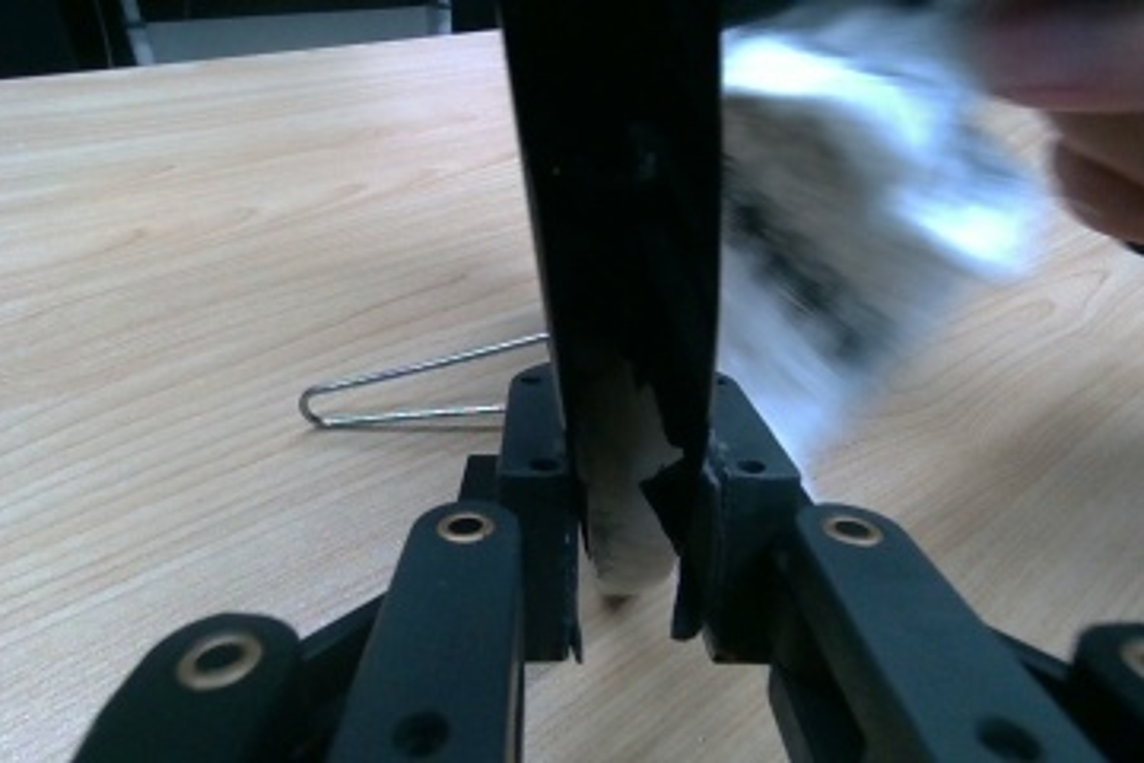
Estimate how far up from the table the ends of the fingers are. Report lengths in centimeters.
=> I'd estimate 5.6 cm.
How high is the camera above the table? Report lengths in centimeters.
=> The camera is at 13.3 cm.
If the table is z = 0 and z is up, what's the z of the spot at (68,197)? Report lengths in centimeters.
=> It's 0.0 cm up.
